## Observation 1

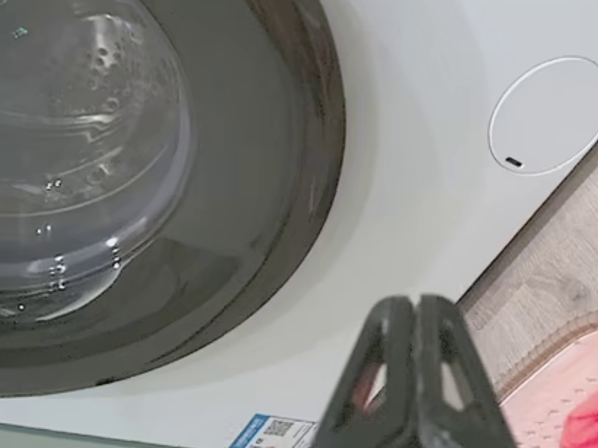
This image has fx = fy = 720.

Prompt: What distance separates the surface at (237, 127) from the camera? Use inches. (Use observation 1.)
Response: Around 20.3 inches

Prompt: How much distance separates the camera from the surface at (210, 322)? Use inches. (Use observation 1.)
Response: Around 24.4 inches

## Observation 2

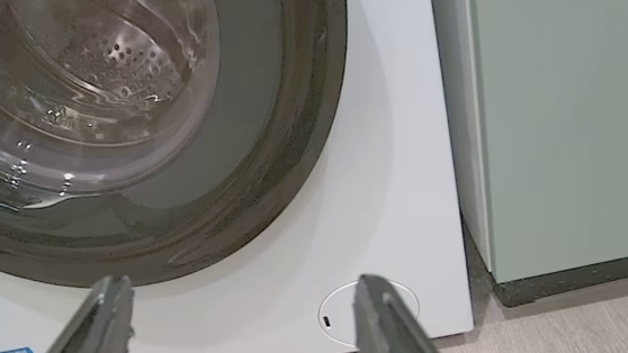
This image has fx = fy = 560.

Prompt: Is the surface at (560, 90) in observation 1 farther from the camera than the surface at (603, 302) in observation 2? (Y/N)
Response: N

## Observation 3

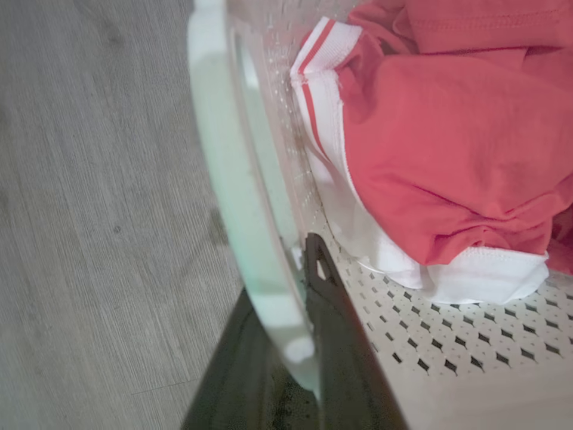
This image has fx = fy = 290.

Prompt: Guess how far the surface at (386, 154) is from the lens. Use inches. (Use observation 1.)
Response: Around 22.6 inches

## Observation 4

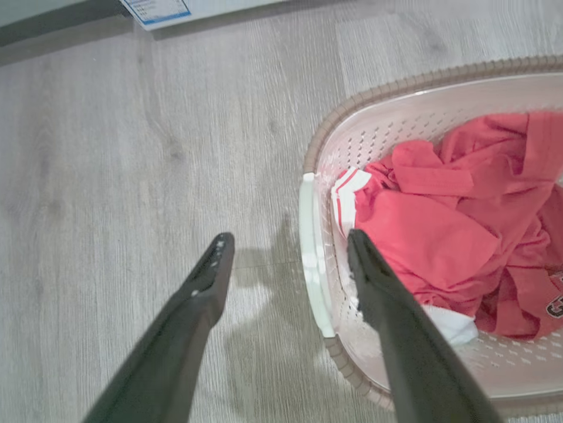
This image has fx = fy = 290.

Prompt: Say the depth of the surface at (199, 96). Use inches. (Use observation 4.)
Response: Around 15.9 inches

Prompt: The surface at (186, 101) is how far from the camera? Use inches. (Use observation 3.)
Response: Around 15.3 inches

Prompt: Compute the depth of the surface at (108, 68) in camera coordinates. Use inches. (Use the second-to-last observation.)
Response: Around 15.4 inches

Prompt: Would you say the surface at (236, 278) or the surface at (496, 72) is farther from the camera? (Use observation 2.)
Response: The surface at (236, 278)

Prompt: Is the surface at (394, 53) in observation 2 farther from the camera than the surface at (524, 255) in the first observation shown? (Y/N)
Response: N

